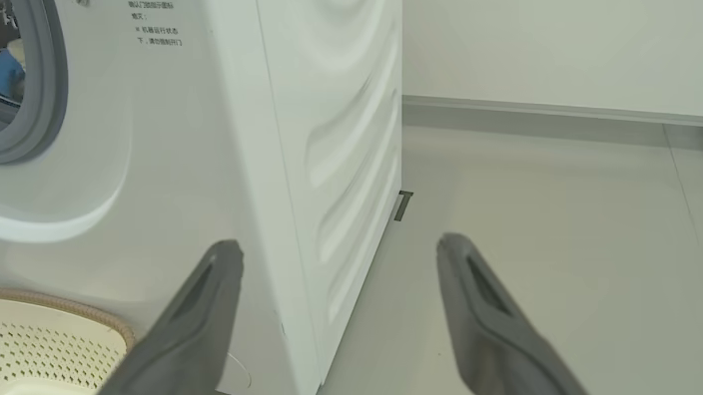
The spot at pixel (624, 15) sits 76.9 centimetres from the camera.
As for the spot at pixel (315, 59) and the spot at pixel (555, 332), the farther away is the spot at pixel (555, 332).
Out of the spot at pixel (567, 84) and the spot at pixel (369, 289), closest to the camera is the spot at pixel (369, 289).
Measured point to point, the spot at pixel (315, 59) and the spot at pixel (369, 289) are 38.0 centimetres apart.
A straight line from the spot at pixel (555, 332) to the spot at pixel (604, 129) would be 51.9 centimetres long.
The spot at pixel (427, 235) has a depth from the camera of 76.4 centimetres.
